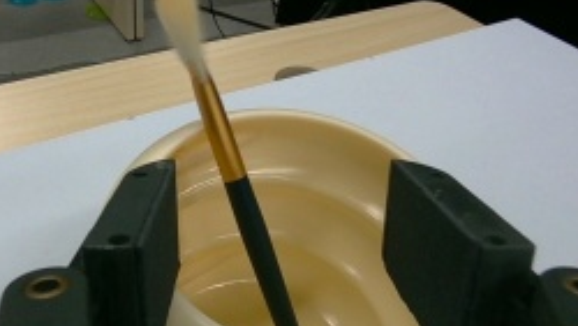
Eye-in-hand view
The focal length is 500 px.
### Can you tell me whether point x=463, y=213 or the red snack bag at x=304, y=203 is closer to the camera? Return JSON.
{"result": null}

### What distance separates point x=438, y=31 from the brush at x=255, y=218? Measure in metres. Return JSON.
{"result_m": 0.429}

